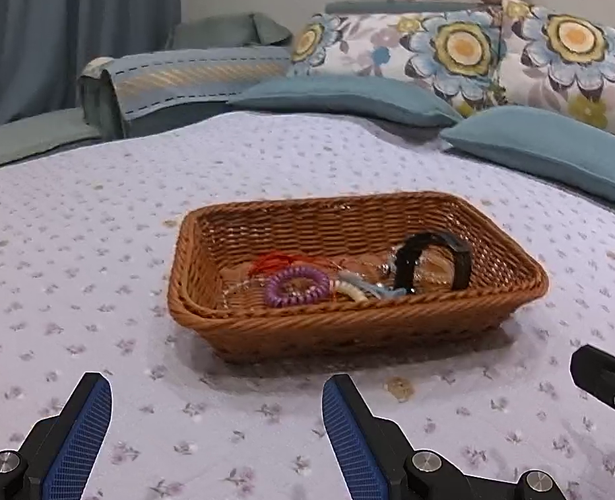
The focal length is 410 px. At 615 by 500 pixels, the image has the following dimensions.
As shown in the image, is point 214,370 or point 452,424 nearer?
point 452,424

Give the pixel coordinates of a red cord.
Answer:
[273,263]

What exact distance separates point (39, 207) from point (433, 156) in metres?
0.73

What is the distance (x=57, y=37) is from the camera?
66.01 inches

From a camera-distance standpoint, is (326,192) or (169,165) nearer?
(326,192)

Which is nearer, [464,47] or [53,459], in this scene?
[53,459]

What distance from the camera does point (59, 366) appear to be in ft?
0.80

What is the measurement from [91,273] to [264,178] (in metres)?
0.35

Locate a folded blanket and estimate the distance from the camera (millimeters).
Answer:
(189,76), 1124 millimeters

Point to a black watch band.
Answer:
[433,261]

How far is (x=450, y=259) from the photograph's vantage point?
1.337 ft

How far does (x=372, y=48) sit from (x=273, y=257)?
966mm

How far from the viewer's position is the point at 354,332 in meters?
0.27

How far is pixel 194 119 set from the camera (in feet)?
3.75

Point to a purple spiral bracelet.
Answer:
(296, 286)

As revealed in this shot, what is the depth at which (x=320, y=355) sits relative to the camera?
0.29 meters

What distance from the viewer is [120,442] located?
0.654ft

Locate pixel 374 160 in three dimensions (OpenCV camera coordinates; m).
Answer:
(0.133, -0.170, 0.770)

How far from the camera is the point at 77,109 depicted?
162.8 centimetres

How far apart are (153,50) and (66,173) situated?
5.903 ft

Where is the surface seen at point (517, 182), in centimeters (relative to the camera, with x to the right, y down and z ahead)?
(39.5, -12.6, 68.1)

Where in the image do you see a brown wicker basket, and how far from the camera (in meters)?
(361, 337), 0.282 meters
